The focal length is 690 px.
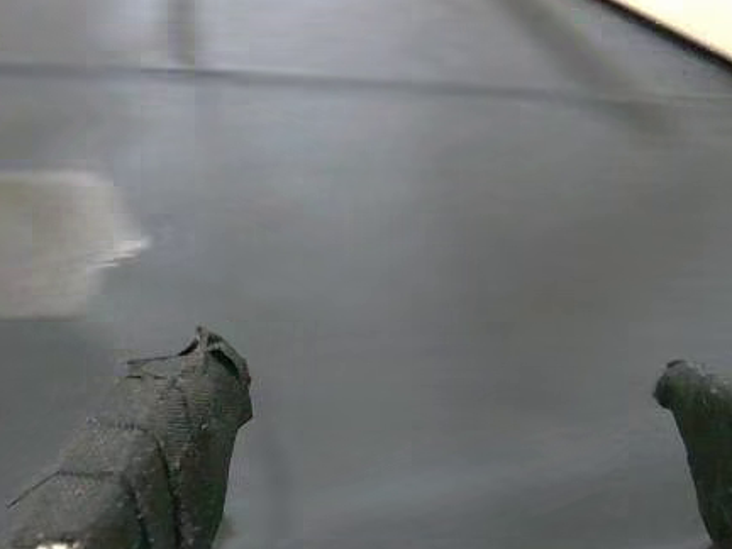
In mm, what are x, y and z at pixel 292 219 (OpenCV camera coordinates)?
(-20, -15, 196)

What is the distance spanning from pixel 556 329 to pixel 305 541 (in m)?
0.086

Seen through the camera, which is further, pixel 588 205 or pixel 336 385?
pixel 588 205

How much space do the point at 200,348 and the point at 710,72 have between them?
0.353 metres

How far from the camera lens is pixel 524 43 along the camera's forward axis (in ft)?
1.097

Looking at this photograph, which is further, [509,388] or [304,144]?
[304,144]

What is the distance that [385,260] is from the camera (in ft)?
0.617

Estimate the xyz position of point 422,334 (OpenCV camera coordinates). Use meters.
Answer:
(0.014, 0.015, 0.167)

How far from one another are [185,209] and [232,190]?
0.016 m

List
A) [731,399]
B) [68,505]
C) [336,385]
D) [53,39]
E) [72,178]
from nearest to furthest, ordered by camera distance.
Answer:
1. [68,505]
2. [731,399]
3. [336,385]
4. [72,178]
5. [53,39]

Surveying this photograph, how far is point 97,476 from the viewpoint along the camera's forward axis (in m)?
0.067

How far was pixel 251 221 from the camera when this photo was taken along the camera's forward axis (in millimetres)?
192

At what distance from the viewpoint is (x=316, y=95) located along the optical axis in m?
0.252

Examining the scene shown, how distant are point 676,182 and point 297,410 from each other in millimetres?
179

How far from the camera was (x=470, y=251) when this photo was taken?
0.197 metres

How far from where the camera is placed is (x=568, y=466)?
0.141 m

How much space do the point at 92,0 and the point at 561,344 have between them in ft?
0.750

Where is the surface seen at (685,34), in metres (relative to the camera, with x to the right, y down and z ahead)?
(0.175, -0.132, 0.367)

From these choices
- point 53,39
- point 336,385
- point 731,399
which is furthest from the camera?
point 53,39

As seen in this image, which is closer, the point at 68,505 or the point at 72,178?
the point at 68,505

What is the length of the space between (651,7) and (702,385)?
34.8 centimetres

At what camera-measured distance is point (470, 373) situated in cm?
15.9

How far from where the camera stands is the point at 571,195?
22.9cm
